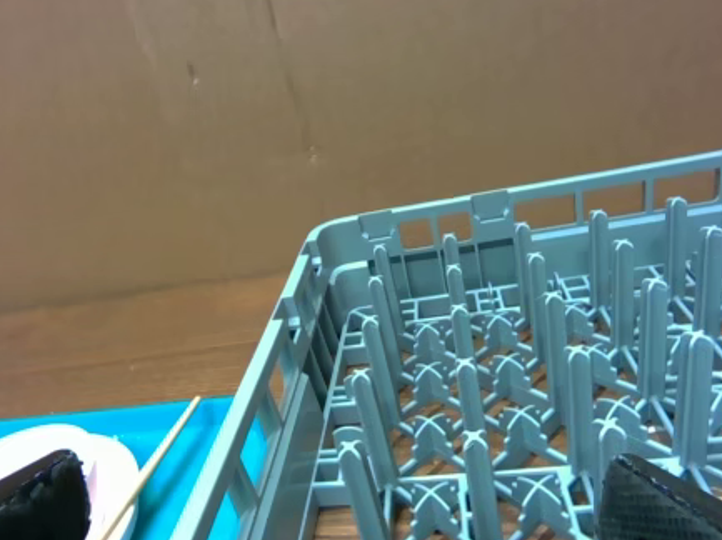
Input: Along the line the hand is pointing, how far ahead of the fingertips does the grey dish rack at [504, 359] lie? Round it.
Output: Roughly 9 in.
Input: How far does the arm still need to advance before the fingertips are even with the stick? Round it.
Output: Roughly 10 in.
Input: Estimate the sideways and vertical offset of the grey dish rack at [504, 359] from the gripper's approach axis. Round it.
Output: Right by 4 in; down by 5 in.
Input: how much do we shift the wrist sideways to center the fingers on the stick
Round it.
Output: Left by 5 in.
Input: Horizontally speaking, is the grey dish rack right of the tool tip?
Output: Yes.
